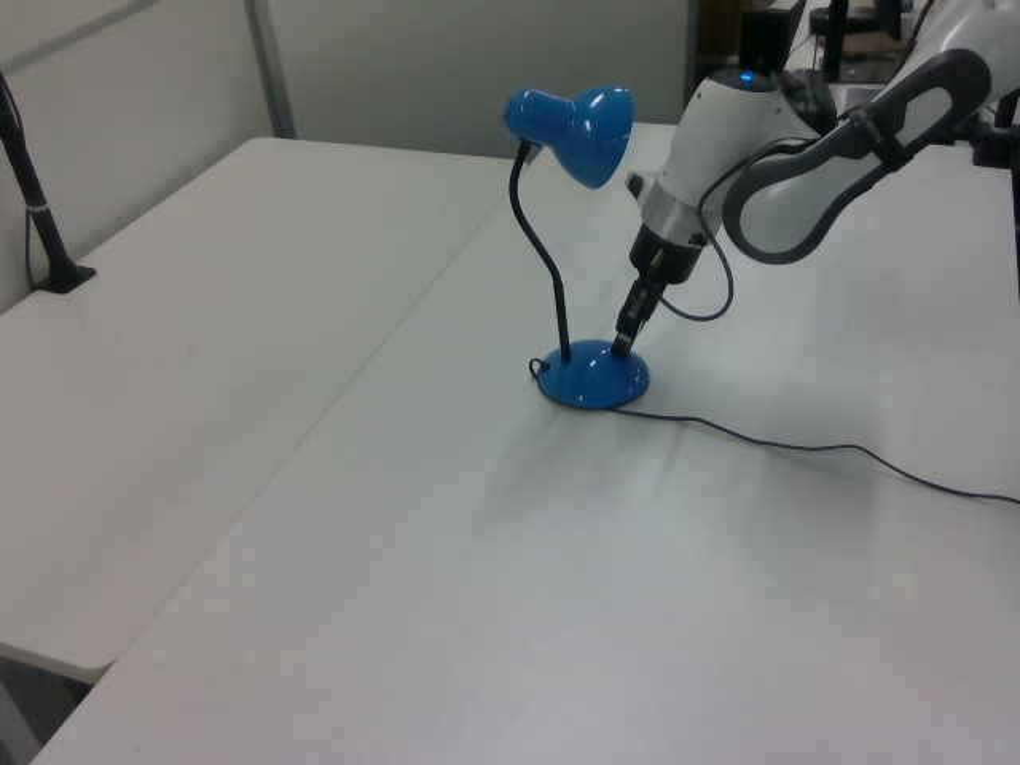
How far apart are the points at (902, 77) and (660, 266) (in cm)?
31.6
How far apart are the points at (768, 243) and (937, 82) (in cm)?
19.5
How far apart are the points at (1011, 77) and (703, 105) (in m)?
0.274
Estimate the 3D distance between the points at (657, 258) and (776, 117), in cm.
19.3
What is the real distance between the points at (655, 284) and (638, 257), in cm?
3.6
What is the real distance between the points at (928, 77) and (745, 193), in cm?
18.1
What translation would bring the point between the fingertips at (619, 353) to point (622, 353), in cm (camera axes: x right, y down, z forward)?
0.2, 0.1, -1.9
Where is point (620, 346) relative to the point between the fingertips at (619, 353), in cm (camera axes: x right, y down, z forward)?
-0.1, -0.7, -2.2
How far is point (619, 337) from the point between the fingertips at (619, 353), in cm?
3.3
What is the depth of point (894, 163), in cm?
86.9
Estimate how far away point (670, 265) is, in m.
1.070
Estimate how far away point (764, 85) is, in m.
0.961
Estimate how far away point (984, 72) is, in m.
0.828
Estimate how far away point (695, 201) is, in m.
1.016
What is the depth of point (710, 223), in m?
1.035
